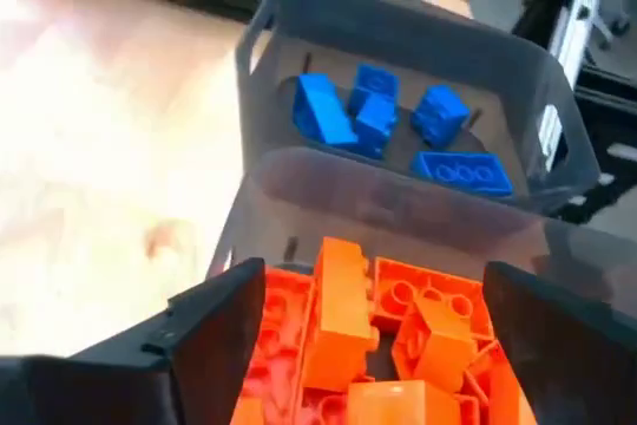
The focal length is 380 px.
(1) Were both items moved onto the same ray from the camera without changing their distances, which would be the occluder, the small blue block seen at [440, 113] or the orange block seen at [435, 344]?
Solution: the orange block
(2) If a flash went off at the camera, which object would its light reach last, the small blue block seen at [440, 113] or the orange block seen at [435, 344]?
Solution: the small blue block
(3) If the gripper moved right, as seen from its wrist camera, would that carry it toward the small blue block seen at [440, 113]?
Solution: yes
